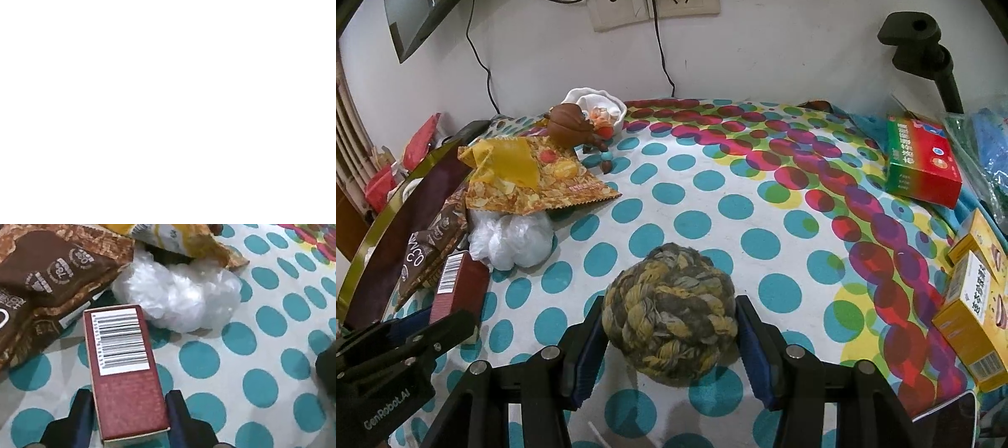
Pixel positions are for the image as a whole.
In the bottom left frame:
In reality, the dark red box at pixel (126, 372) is 2.7cm wide.
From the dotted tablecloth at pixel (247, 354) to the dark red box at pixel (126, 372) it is 8.3cm.
